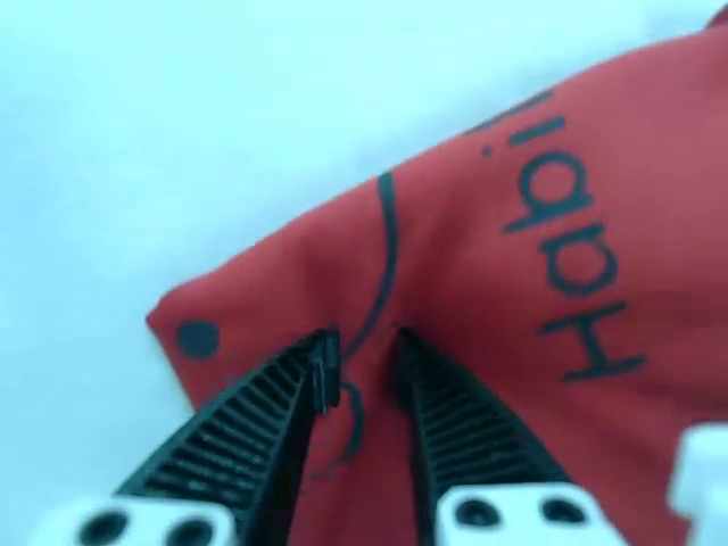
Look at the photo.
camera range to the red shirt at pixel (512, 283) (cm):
11.7
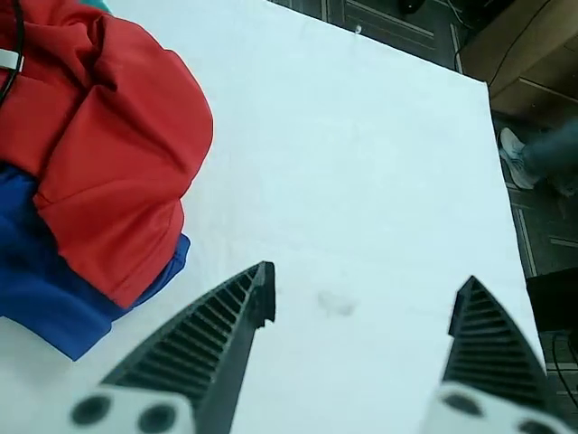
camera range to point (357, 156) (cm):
44.6
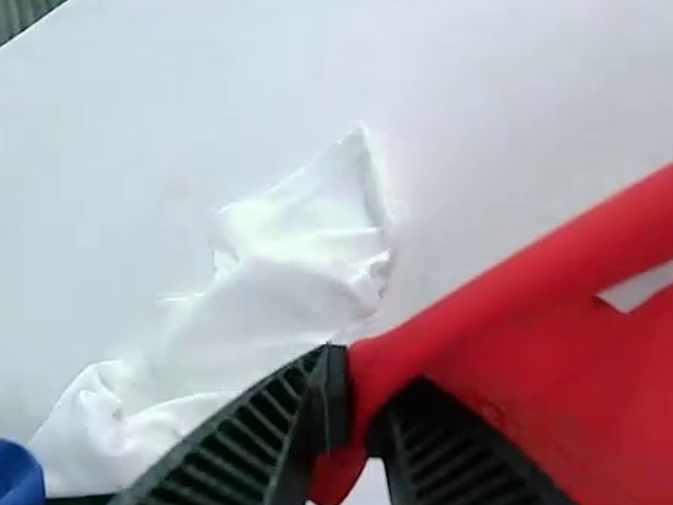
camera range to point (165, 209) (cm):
40.5
